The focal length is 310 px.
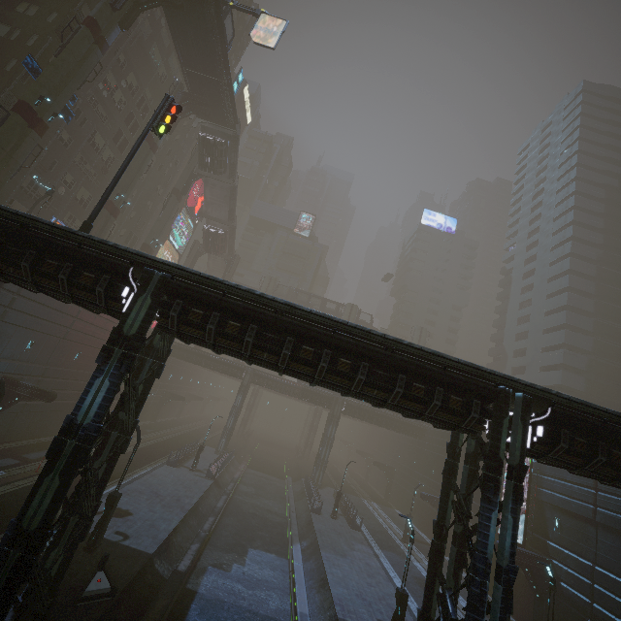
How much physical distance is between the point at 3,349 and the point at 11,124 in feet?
48.9

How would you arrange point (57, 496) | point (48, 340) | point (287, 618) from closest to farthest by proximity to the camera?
point (57, 496)
point (287, 618)
point (48, 340)

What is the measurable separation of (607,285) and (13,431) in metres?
74.5

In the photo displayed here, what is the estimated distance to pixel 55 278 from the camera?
10.8 meters

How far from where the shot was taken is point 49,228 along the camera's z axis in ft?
35.3

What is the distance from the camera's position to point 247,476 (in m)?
40.1

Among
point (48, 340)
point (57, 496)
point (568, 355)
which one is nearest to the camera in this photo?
point (57, 496)

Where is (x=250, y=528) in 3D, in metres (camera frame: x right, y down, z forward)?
(-4.89, 17.84, 25.42)

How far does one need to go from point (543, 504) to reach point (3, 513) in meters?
33.7

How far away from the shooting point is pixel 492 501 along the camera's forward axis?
10.2 meters

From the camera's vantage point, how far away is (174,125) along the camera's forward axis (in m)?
36.3

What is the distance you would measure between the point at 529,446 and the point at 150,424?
4879cm

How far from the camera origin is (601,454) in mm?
10398

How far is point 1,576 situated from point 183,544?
13164mm

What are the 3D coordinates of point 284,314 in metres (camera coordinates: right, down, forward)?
(-0.89, 0.15, 10.71)

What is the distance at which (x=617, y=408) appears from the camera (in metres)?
43.0

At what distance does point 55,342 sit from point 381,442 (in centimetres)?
5437

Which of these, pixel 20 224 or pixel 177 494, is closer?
pixel 20 224

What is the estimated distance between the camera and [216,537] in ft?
72.8

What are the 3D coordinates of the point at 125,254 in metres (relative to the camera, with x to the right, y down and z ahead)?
(-6.46, -1.95, 10.85)

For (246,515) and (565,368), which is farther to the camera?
(565,368)

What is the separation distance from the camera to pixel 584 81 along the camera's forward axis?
194 ft

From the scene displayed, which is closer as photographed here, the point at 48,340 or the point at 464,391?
the point at 464,391
